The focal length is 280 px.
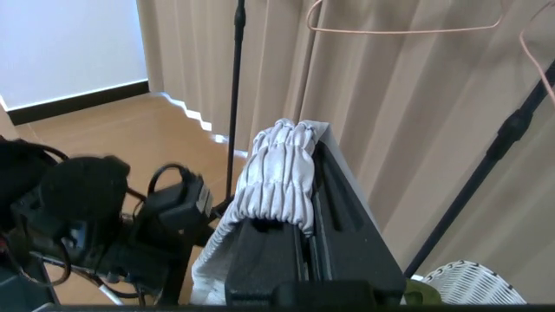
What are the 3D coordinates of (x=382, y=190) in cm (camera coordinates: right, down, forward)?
(38.8, 12.8, 100.8)

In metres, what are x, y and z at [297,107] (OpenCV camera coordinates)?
(0.088, -0.180, 1.067)

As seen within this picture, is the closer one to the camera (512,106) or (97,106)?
(512,106)

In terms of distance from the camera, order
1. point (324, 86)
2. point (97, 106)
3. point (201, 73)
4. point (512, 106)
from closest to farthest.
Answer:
point (512, 106) < point (324, 86) < point (201, 73) < point (97, 106)

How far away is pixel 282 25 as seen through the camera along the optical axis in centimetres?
94.8

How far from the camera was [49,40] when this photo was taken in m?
1.508

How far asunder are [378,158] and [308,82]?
0.356m

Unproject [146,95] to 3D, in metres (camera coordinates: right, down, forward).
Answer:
(-0.845, -0.390, 1.870)

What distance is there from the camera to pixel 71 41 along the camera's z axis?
156.5 cm

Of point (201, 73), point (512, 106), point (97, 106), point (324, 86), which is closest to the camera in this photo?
point (512, 106)

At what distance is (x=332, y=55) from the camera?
911 mm

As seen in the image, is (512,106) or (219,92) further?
(219,92)

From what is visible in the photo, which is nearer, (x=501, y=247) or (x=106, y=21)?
(x=501, y=247)

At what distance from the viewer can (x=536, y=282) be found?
32.38 inches

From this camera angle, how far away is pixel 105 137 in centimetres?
152.1

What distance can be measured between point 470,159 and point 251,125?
0.837m

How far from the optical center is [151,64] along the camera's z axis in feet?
5.033

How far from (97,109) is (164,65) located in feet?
1.971

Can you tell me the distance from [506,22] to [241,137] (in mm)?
1054

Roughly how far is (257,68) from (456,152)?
735 millimetres

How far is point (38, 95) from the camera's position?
4.992ft

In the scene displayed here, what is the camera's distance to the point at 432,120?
802 millimetres

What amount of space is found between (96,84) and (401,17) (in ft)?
5.652
